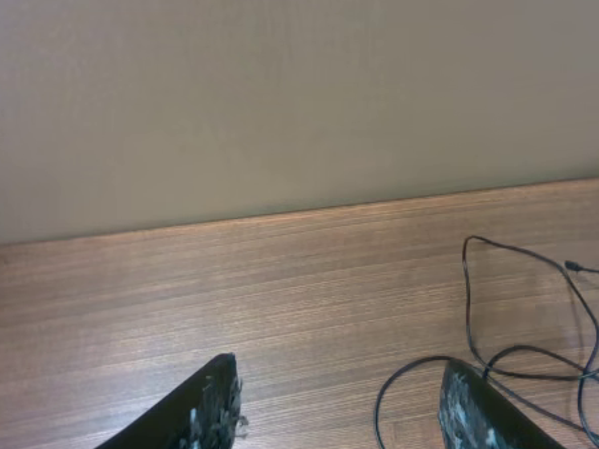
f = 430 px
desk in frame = yes
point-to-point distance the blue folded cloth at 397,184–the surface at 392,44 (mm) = blue folded cloth not visible
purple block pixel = not found
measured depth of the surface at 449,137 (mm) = 513
